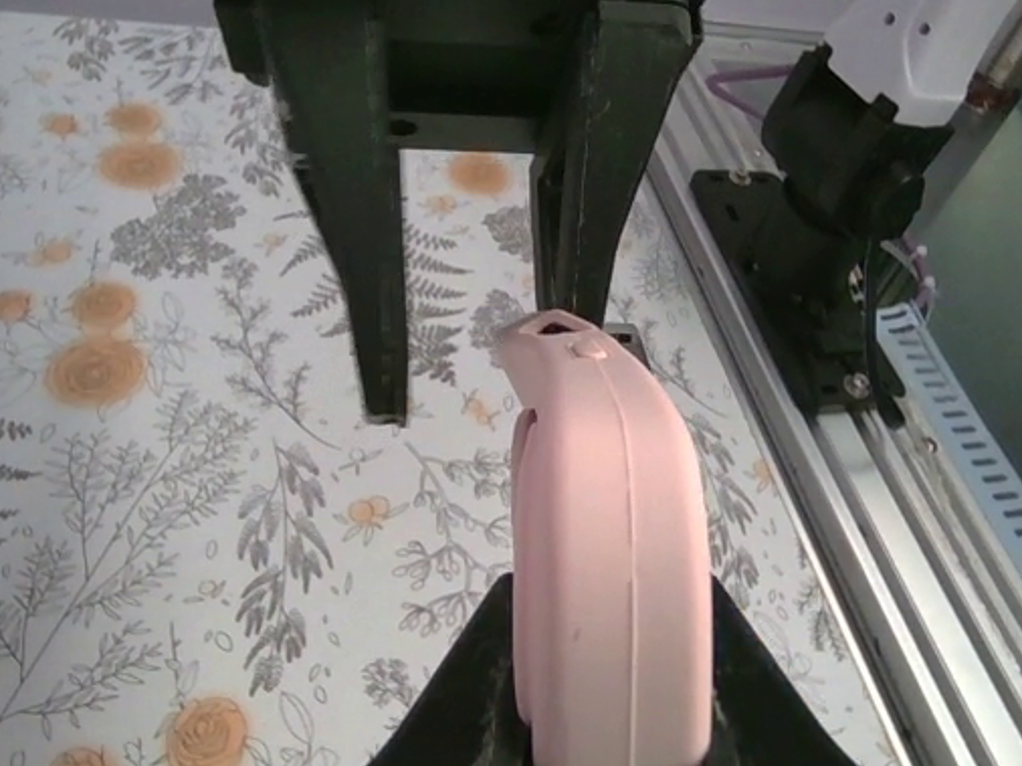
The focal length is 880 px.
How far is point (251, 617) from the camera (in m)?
0.340
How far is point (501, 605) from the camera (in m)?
0.081
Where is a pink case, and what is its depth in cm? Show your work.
Position in the image: (610, 520)
Edge pixels: (513, 556), (706, 547)
Apparent size = √((706 - 513)² + (556 - 547)²) = 193 px
Actual size ≈ 1.5 cm
Distance from the camera = focal length × actual size / apparent size = 880 × 1.5 / 193 = 6.8 cm
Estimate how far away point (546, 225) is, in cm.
17.2
